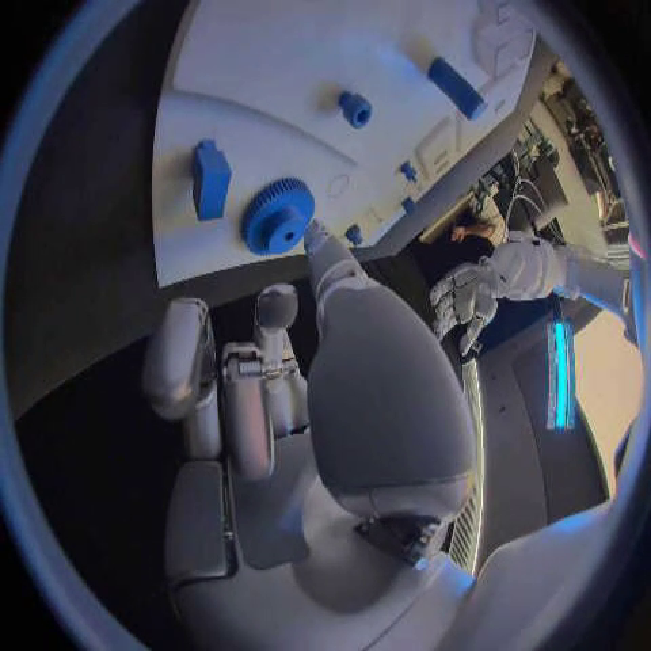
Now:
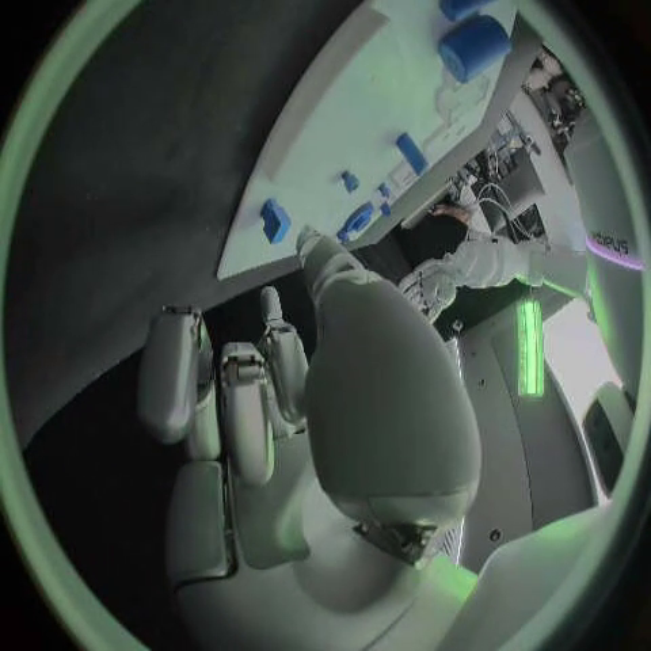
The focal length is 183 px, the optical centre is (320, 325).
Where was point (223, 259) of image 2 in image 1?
[157, 260]
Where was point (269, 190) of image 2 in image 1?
[197, 130]
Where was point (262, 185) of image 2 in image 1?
[180, 119]
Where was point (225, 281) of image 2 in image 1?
[182, 292]
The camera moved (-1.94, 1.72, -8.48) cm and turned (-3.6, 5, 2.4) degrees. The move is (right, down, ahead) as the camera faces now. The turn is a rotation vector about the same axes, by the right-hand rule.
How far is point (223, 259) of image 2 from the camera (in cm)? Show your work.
Match in image 1: (157, 260)
Lens distortion: too large to triangulate
Depth by eye ≈ 16.1 cm
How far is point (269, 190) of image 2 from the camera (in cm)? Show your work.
Match in image 1: (197, 130)
Lens distortion: too large to triangulate
Depth by eye ≈ 12.7 cm
